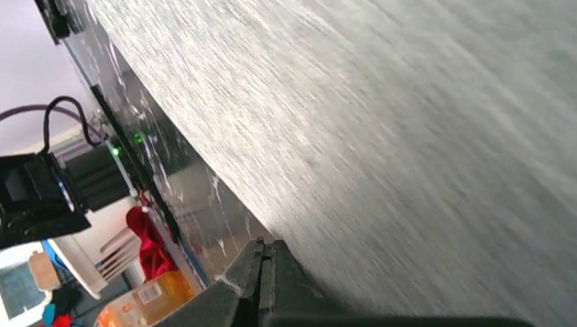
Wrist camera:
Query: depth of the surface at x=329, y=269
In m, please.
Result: About 0.116 m.
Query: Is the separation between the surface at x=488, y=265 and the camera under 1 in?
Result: no
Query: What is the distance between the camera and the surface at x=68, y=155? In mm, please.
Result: Roughly 506 mm.
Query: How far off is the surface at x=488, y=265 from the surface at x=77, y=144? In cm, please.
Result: Approximately 54.0 cm.
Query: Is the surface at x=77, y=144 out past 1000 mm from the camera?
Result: no
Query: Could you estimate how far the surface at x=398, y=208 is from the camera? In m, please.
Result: 0.080 m.
